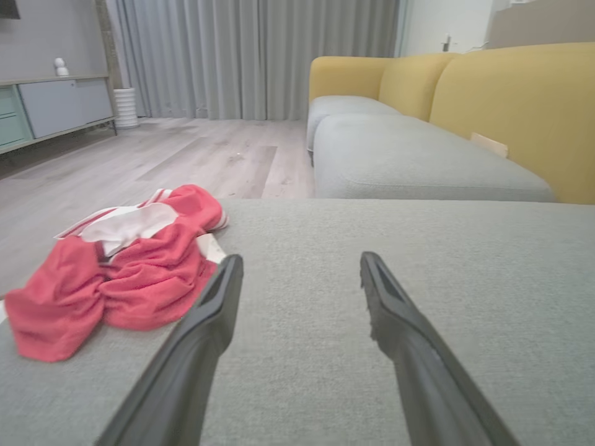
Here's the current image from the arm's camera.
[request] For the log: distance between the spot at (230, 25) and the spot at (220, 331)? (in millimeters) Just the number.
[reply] 4050
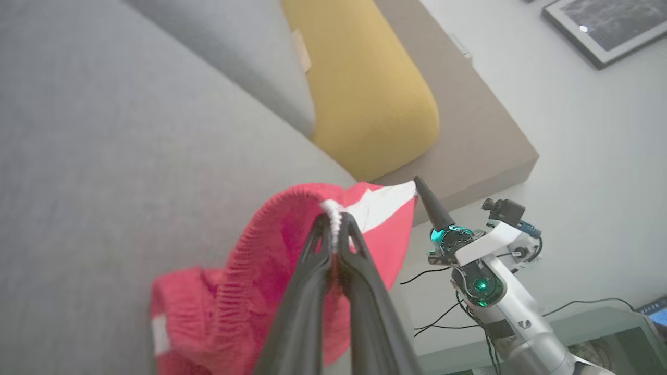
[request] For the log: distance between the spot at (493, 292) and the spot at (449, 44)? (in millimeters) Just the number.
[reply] 1108
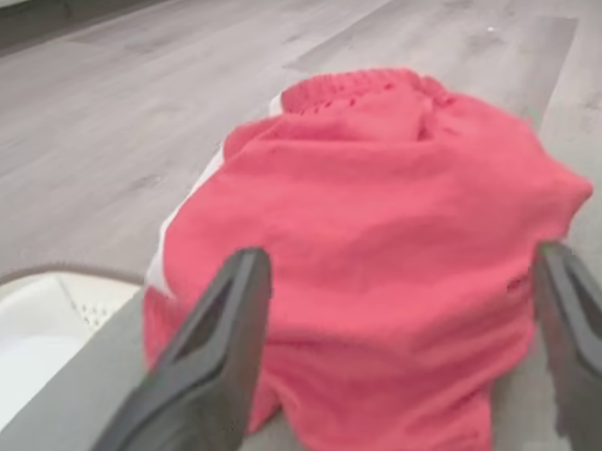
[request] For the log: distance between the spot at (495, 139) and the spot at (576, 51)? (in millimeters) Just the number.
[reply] 1908
